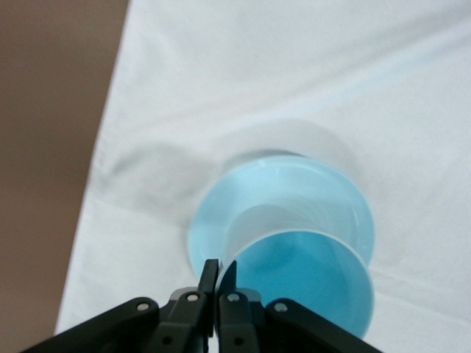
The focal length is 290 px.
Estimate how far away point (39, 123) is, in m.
0.267
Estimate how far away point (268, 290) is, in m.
0.244
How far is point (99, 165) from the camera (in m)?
0.278
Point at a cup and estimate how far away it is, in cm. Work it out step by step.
Location: (287, 216)
Edge pixels: (201, 203), (369, 259)
Size in the image = sqrt((369 - 201)^2 + (259 - 203)^2) = 177 px
Real size: about 18.5 cm
Depth = focal length * real size / size in the image = 290 * 18.5 / 177 = 30.3 cm
